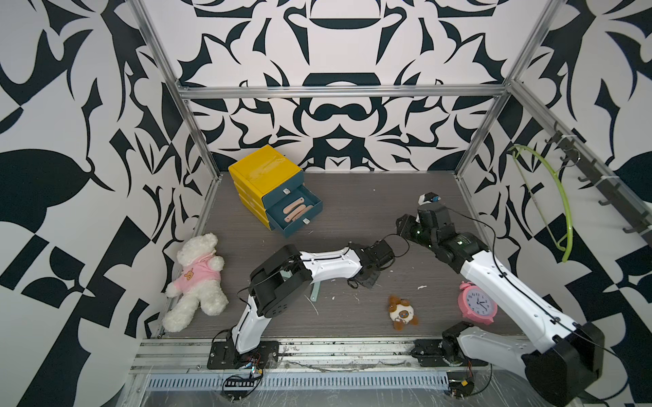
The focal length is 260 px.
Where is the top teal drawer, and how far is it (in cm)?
(293, 184), 90.7 cm
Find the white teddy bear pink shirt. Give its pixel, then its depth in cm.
(188, 245), 88.1 cm
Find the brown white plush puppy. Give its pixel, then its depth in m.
(401, 311), 0.802 m
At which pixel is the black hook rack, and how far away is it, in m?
(614, 197), 0.573 m
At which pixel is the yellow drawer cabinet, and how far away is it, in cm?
(260, 172), 93.3 cm
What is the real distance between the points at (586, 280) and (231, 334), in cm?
93.3
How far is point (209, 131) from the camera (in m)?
1.102
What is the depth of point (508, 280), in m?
0.480
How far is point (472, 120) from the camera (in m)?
1.058
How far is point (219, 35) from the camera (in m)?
0.816
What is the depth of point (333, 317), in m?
0.835
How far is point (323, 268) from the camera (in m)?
0.543
